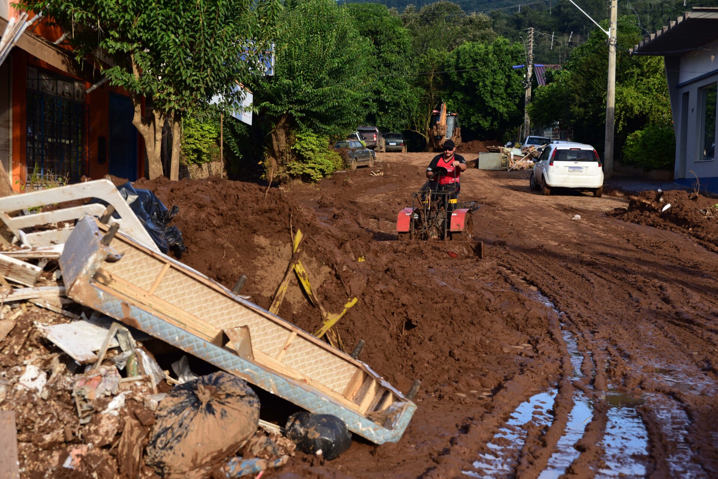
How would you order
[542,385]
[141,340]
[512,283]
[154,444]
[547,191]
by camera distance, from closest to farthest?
[154,444]
[141,340]
[542,385]
[512,283]
[547,191]

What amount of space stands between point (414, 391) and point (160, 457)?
1.96 m

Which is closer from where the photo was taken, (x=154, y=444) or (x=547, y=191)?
(x=154, y=444)

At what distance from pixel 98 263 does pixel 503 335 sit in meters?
4.71

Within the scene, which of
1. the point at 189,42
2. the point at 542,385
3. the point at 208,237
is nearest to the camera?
the point at 542,385

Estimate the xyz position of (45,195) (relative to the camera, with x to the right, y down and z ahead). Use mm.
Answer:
(-2490, -346, 5090)

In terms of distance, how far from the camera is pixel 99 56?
13.3 m

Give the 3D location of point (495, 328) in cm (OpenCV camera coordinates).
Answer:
(160, 105, 751)

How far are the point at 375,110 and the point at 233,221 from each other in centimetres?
4070

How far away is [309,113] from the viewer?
76.2 ft

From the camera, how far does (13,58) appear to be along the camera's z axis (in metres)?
11.9

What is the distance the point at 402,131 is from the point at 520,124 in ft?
33.6

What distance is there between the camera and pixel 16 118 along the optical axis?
1196 centimetres

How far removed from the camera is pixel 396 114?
47.7m

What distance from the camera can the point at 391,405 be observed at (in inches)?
188

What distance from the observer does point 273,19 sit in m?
14.0

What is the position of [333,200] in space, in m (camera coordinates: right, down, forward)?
(-0.83, -1.27, 20.59)

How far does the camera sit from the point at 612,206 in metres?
19.0

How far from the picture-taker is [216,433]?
394cm

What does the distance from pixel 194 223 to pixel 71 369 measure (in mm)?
2995

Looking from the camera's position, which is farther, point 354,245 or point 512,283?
point 512,283

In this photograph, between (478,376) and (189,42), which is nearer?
(478,376)

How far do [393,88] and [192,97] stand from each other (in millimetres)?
35484
